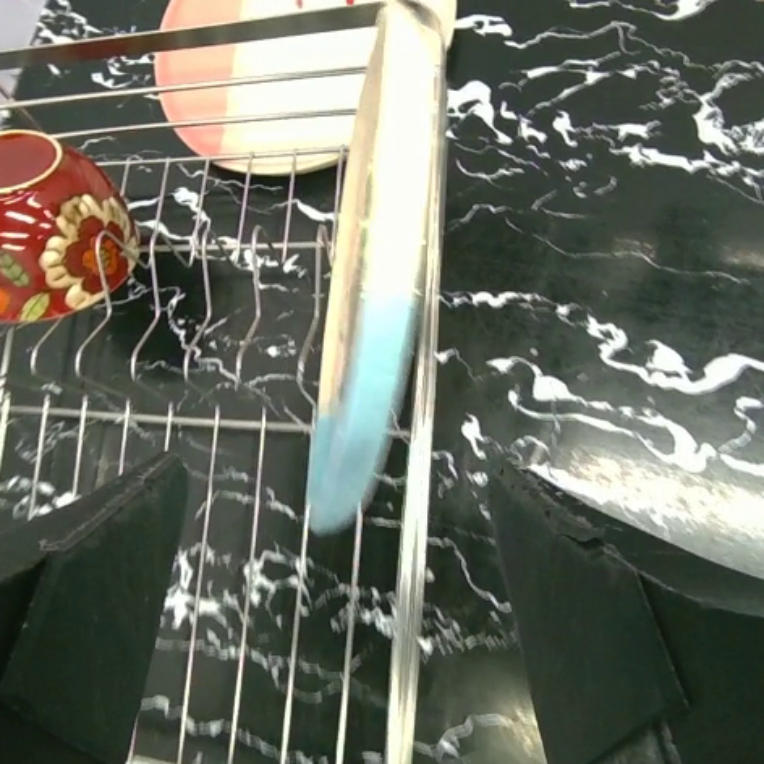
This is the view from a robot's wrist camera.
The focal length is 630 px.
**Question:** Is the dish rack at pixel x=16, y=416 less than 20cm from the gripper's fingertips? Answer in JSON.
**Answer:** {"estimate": false}

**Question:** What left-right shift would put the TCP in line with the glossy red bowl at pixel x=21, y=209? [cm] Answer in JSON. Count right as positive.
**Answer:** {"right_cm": -16.4}

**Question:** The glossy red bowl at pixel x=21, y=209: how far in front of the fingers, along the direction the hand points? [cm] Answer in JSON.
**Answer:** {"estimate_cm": 19.5}

